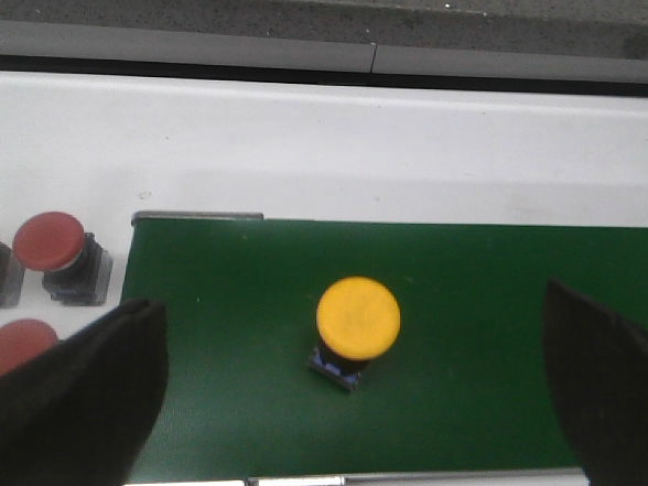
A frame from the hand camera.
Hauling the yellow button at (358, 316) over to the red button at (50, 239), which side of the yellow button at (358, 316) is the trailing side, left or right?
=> right
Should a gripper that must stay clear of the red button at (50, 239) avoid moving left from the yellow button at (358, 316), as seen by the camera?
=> yes
